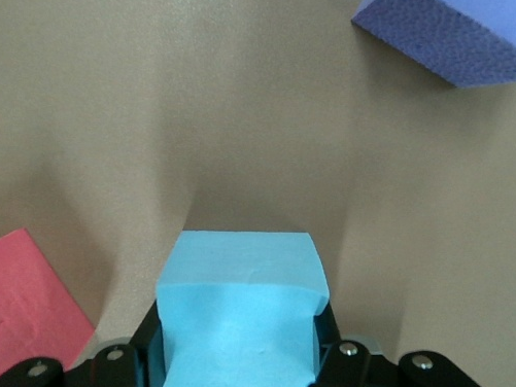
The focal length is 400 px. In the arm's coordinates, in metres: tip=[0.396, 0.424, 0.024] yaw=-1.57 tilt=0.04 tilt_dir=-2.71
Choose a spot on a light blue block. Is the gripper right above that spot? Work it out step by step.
Light blue block: pixel (240, 317)
Where the gripper would land: (241, 313)
Offset right in the image ≈ 0.001 m
Offset up in the image ≈ 0.017 m
Image right, in the arm's axes = (cos(yaw), sin(yaw)) = (cos(-1.57), sin(-1.57)) = (0.001, -1.000)
Image up, in the arm's axes = (-sin(yaw), cos(yaw)) = (1.000, 0.001)
Move = offset right × image right + offset up × image up = 0.001 × (0.001, -1.000) + 0.017 × (1.000, 0.001) = (0.017, -0.001) m
Goal = tip + move = (0.396, 0.424) + (0.017, -0.001) = (0.413, 0.423) m
Distance to move = √(0.017² + (-0.001)²) = 0.017 m
Lined up (within 0.02 m)? 0.017 < 0.02, so yes
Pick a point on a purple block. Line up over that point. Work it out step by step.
Purple block: pixel (481, 1)
Where the gripper would land: (241, 313)
Offset right in the image ≈ 0.077 m
Offset up in the image ≈ 0.116 m
Image right, in the arm's axes = (cos(yaw), sin(yaw)) = (cos(-1.57), sin(-1.57)) = (0.001, -1.000)
Image up, in the arm's axes = (-sin(yaw), cos(yaw)) = (1.000, 0.001)
Move = offset right × image right + offset up × image up = 0.077 × (0.001, -1.000) + 0.116 × (1.000, 0.001) = (0.116, -0.077) m
Goal = tip + move = (0.396, 0.424) + (0.116, -0.077) = (0.512, 0.347) m
Distance to move = √(0.116² + (-0.077)²) = 0.139 m
Already lined up (within 0.02 m)? 0.139 ≥ 0.02, so no
